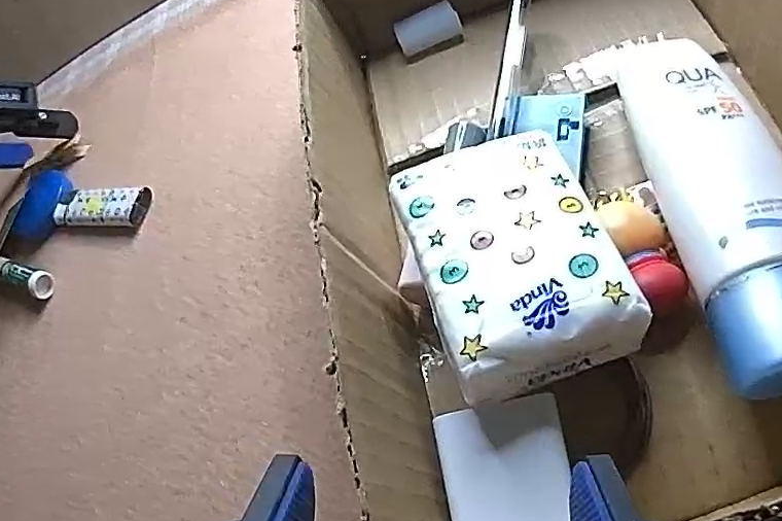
[request] If image x increased to the left instead, would the x of the sunscreen tube minus the x of the tissue pack be positive or negative?
[reply] Negative
[request] When passing the sunscreen tube over to the tissue pack, does the object travel rightward in the photo?
[reply] No
